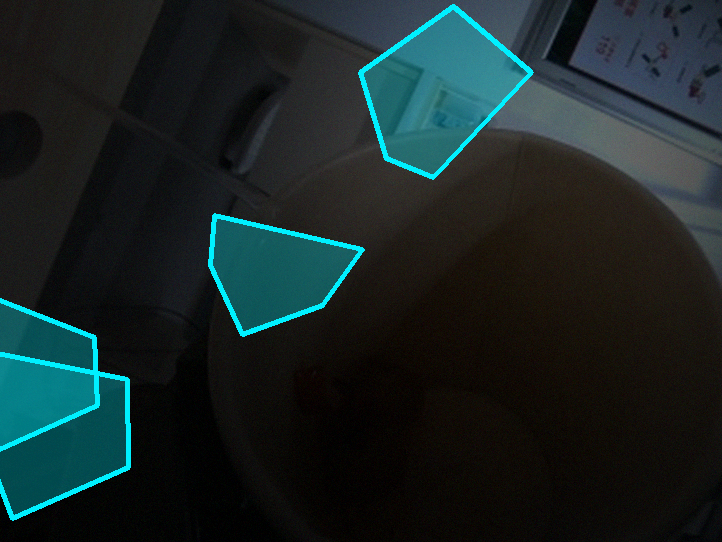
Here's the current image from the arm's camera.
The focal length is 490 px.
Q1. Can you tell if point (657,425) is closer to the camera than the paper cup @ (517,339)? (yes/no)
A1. Yes

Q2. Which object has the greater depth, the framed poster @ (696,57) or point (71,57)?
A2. The framed poster @ (696,57)

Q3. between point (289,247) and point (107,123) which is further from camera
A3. Point (107,123)

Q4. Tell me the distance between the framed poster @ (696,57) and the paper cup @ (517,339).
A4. 160.9 cm

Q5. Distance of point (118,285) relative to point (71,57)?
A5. 146.6 cm

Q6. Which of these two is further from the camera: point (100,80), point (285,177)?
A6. Point (285,177)

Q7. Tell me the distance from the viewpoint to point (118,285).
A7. 170.1 cm

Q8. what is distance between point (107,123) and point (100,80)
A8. 3.9 cm

